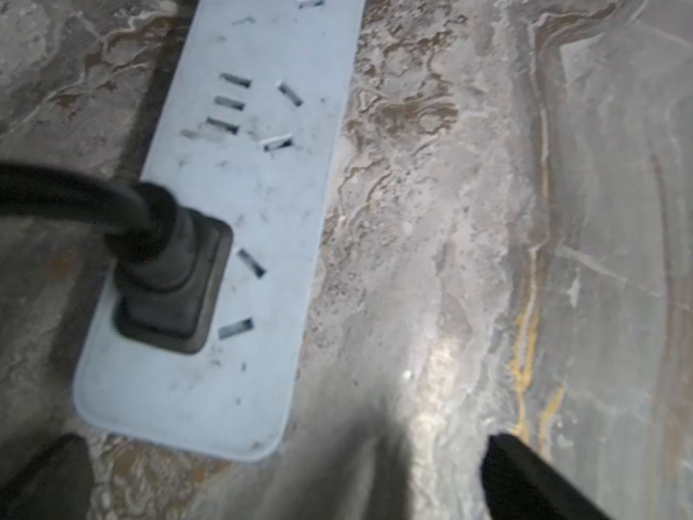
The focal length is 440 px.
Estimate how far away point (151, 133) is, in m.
0.132
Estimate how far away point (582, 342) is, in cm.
13.3
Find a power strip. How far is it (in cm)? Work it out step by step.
Pixel: (240, 157)
Edge pixels: (161, 115), (332, 153)
Span in the image = √((332 − 161)² + (153 − 115)²) = 175 px
Actual span ≈ 4.4 cm
Depth = focal length × actual span / span in the image = 440 × 4.4 / 175 = 11.1 cm
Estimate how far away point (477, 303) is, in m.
0.132
